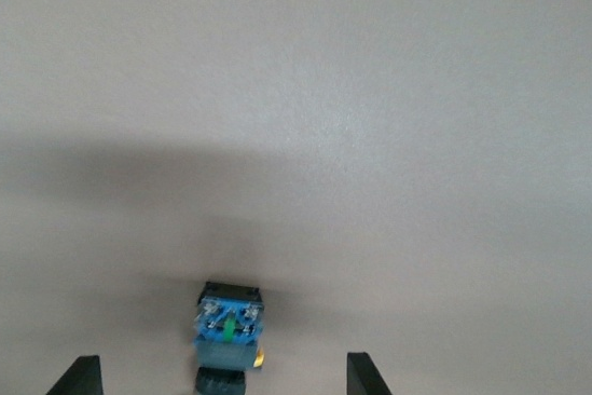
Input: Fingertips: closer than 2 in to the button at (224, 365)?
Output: nope
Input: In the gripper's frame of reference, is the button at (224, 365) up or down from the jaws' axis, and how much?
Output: down by 1.2 in
